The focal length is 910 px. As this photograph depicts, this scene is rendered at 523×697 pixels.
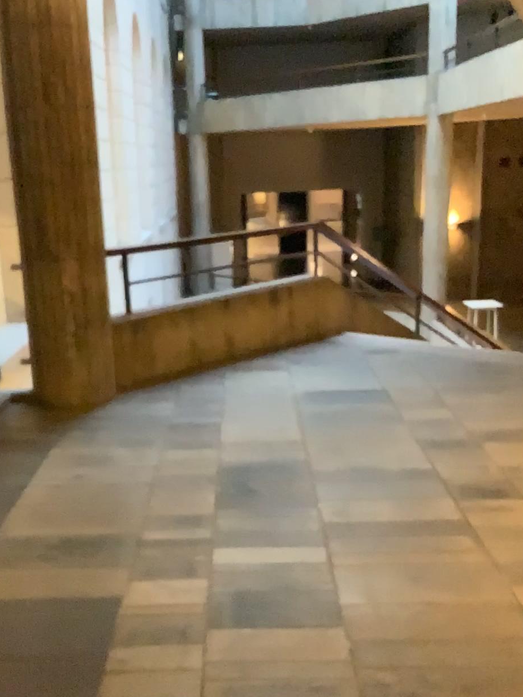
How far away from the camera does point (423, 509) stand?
3890mm

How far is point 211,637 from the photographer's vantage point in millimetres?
2878

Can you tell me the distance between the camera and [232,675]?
2.66m

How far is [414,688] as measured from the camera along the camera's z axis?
8.46 feet

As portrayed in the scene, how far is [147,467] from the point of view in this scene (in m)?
4.46

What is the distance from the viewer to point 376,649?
2791 mm

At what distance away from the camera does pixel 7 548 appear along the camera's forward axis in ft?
11.7

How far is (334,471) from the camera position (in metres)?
4.37
